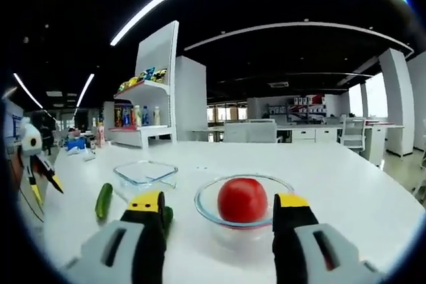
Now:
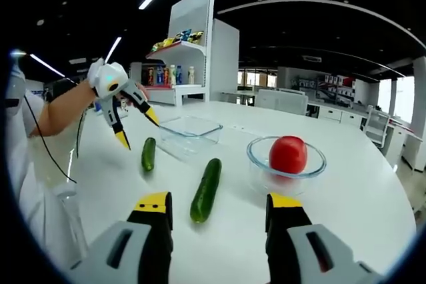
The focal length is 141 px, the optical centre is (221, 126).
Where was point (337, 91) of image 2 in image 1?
[307, 110]
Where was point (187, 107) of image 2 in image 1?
[154, 149]
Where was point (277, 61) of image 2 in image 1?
[245, 93]
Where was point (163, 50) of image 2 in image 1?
[128, 90]
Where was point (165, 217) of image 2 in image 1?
on the gripper
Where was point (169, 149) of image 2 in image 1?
[125, 195]
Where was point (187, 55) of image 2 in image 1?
[151, 95]
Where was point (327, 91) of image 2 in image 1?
[298, 112]
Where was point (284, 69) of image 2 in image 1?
[253, 100]
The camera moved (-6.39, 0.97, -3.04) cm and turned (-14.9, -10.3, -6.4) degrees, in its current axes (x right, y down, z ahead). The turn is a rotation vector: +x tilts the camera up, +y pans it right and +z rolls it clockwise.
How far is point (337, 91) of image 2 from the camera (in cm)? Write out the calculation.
In image 1: (307, 110)
Lens distortion: too large to triangulate
Estimated depth ~ 456.2 cm
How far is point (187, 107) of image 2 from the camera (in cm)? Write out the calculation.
In image 1: (154, 149)
Lens distortion: too large to triangulate
Estimated depth ~ 102.6 cm
